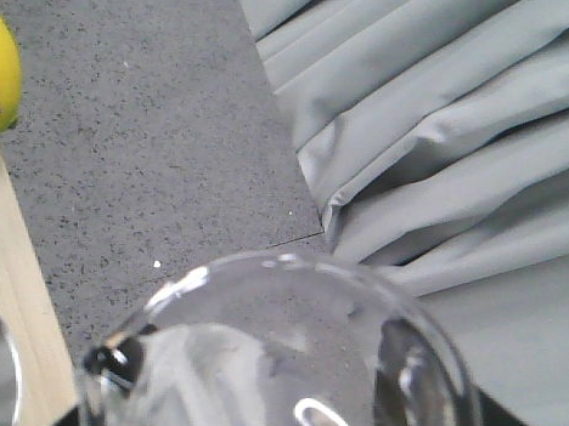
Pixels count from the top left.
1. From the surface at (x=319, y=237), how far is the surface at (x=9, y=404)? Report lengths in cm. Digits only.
45
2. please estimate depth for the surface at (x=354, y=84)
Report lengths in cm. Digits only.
55
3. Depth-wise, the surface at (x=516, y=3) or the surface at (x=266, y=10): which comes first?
surface at (x=516, y=3)
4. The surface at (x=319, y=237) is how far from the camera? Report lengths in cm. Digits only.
56
